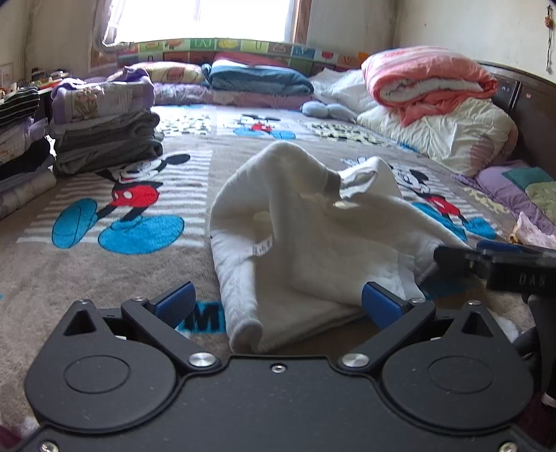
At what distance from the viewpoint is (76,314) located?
0.223 feet

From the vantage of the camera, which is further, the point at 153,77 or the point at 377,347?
the point at 153,77

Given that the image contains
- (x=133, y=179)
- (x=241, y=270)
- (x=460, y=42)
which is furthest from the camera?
(x=460, y=42)

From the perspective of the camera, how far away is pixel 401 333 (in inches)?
2.77

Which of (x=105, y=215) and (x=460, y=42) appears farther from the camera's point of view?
(x=460, y=42)

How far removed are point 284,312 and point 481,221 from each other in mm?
507

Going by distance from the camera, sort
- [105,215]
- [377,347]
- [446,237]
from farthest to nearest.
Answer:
1. [105,215]
2. [446,237]
3. [377,347]

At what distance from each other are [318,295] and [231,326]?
9.5cm

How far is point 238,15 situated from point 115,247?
191.2 cm

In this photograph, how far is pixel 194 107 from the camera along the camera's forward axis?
1.067m

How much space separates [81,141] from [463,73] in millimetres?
1308

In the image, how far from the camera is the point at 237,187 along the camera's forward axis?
0.241 meters

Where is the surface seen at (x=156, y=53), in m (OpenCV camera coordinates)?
(-0.818, -1.131, 1.301)

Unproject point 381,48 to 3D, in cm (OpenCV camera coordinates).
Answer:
(81.3, -139.6, 160.0)

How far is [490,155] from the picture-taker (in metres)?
0.683

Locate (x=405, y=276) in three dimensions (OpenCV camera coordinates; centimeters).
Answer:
(13.3, 5.6, 24.7)

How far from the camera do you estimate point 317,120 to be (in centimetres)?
103.9

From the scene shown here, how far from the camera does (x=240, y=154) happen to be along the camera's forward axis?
1.827 feet

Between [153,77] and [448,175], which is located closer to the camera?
[448,175]

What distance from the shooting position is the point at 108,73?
4.216 feet

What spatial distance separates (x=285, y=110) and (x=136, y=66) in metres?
0.938

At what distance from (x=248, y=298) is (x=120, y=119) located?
1.604 feet

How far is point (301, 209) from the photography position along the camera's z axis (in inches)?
8.40
